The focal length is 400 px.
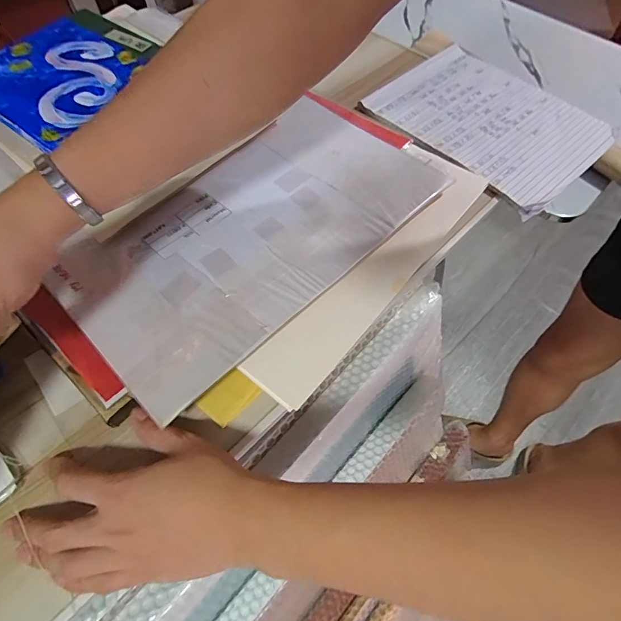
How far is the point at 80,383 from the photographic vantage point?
30.5 cm

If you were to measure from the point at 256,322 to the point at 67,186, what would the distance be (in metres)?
0.155

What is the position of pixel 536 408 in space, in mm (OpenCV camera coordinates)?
(447, 194, 812)

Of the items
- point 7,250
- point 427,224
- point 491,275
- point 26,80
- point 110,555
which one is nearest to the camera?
point 7,250

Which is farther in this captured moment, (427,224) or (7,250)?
(427,224)

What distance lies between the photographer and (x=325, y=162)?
415 mm

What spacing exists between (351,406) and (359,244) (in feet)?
0.565

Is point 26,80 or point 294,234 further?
point 26,80

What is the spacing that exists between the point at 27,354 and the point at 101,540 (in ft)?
0.596

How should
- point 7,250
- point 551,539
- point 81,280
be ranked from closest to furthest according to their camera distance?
1. point 551,539
2. point 7,250
3. point 81,280

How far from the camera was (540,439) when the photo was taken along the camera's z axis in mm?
1067

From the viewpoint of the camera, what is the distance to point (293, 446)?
0.393m

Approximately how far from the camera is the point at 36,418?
30.7 cm

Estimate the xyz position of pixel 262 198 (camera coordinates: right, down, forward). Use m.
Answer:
(-0.048, -0.110, 0.392)

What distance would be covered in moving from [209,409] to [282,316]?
9.4cm

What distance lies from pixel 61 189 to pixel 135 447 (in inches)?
7.45

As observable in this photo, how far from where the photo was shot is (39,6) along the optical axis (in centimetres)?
98.2

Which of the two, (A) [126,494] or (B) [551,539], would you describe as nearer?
(B) [551,539]

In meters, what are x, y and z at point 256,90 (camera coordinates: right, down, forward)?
(-0.037, -0.148, 0.268)

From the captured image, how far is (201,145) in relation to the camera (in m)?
0.274

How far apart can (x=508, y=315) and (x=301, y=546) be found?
122.4 centimetres

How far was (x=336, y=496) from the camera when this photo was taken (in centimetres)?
21.9

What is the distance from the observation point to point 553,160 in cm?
48.1
